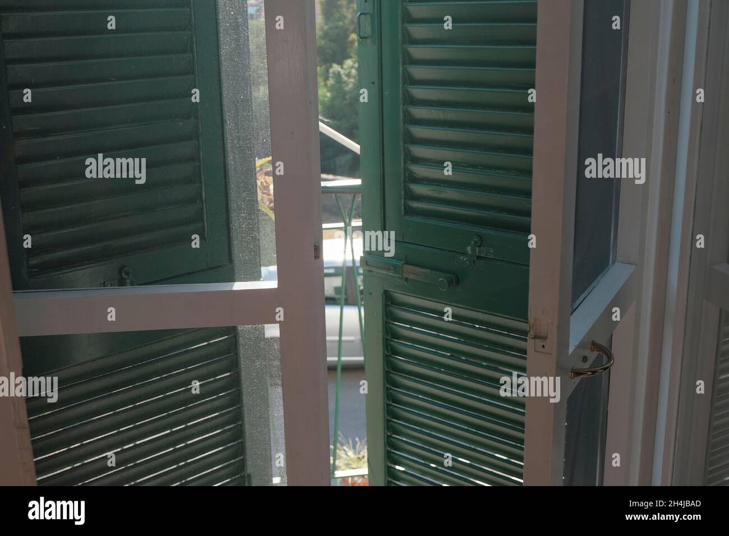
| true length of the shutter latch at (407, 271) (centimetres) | 19 |
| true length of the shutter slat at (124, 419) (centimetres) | 33 |
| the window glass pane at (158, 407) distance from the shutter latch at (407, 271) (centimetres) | 61 |
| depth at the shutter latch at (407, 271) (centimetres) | 214 |
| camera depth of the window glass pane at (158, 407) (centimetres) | 173 |
